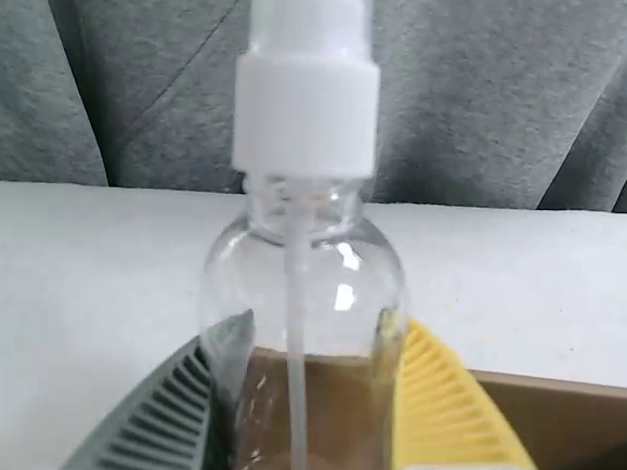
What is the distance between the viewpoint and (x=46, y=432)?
19.3 centimetres

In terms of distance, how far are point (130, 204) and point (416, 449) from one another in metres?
0.29

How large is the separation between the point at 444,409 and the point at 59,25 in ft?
1.00

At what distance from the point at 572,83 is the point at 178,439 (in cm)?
31.0

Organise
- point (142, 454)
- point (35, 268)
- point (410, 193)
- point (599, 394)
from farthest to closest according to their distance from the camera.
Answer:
point (410, 193)
point (35, 268)
point (599, 394)
point (142, 454)

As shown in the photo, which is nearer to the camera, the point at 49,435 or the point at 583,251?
the point at 49,435

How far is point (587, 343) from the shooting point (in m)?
0.26

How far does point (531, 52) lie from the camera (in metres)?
0.29

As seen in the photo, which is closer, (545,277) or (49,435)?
(49,435)

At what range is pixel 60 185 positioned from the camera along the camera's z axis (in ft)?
1.10

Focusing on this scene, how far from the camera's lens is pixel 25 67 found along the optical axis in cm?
29.0

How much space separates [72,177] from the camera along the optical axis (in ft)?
1.10

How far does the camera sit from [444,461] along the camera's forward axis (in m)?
0.08

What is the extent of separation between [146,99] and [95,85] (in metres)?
0.03

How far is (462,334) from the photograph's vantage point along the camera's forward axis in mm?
260

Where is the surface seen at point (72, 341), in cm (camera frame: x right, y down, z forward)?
(-11.5, 5.1, 23.1)

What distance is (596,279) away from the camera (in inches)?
12.14

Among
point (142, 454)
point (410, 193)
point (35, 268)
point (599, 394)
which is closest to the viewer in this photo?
point (142, 454)

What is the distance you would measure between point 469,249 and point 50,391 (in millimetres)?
251

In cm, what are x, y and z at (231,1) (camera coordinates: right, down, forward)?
(-4.7, -13.3, 28.1)

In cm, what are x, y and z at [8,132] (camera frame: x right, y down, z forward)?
(-19.5, -6.5, 31.2)

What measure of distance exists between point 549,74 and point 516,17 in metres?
0.04
